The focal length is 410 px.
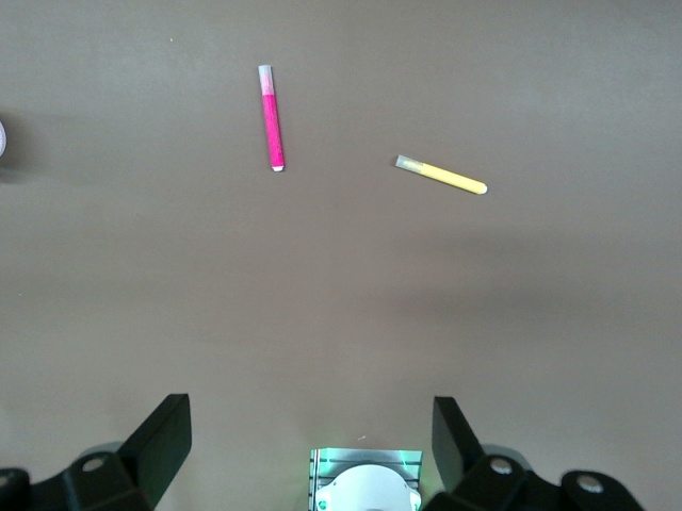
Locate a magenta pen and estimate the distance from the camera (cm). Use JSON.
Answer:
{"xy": [272, 117], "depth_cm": 53.7}

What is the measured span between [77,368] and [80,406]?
0.233 ft

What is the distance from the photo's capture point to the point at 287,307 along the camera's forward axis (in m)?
0.628

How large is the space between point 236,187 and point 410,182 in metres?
0.243

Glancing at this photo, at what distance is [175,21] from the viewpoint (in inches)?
20.04

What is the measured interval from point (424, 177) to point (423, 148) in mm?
39

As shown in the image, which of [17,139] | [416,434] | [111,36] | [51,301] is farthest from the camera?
[416,434]

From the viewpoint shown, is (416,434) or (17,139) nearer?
(17,139)

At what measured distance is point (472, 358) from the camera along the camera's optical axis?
2.170 feet

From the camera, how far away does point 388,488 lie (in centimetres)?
67.8

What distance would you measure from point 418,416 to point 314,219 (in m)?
0.378

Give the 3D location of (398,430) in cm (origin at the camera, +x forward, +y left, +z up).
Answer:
(70.1, -9.3, -29.6)

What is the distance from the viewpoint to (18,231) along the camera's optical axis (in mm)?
584

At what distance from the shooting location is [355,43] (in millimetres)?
521

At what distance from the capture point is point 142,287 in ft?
2.014

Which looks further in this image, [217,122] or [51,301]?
[51,301]

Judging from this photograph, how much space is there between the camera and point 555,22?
51.9 centimetres

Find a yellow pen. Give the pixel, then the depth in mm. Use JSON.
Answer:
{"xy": [441, 176], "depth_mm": 566}

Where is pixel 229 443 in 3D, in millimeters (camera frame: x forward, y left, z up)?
(702, 195, -319)
